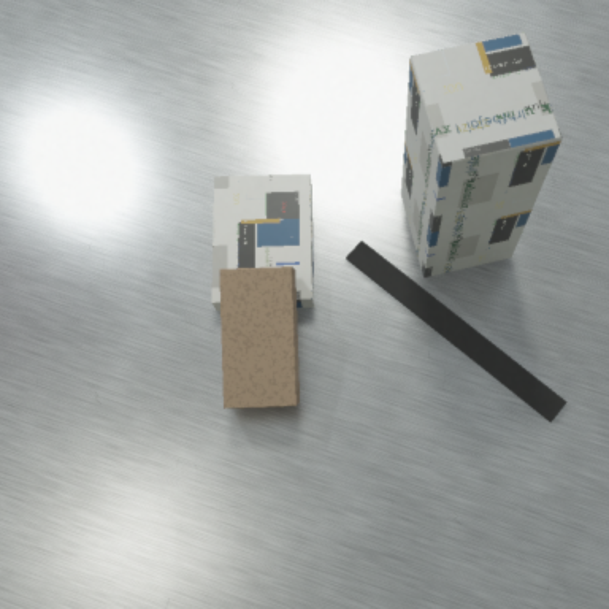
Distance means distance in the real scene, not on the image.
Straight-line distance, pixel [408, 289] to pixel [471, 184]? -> 15 centimetres
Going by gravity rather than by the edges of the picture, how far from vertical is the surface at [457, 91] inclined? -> 90 degrees
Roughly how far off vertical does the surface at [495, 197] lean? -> 0 degrees
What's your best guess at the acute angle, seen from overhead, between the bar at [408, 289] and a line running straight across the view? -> 42 degrees
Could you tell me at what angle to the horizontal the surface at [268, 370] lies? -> 15 degrees
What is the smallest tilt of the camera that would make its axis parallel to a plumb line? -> 18 degrees
